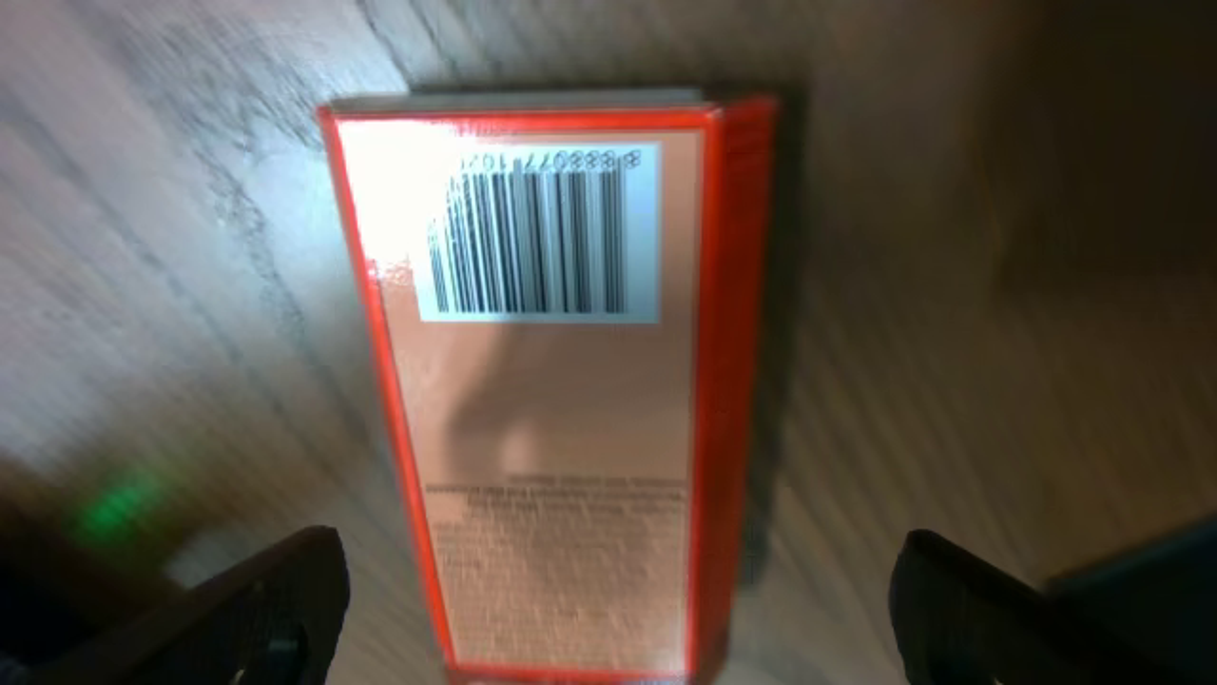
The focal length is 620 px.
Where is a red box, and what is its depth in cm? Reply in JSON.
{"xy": [556, 215], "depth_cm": 9.4}
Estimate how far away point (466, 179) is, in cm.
9.2
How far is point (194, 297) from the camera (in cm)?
15.1
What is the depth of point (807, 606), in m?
0.183
